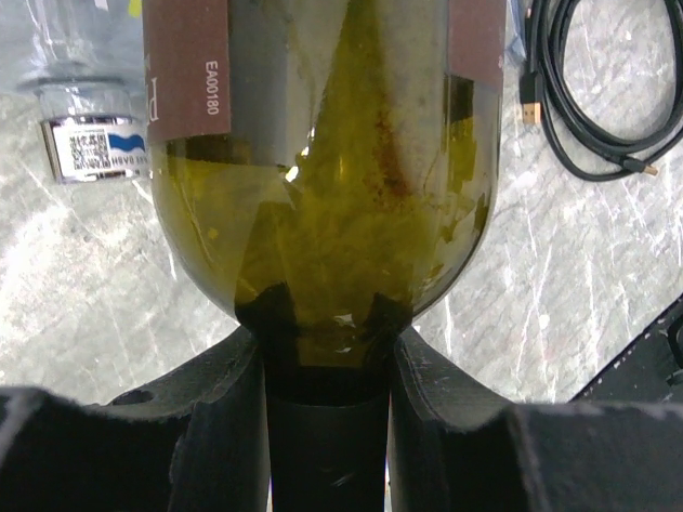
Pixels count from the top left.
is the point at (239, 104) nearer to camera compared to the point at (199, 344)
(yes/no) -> Yes.
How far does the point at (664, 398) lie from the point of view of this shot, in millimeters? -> 388
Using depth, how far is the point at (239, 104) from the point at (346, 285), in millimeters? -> 34
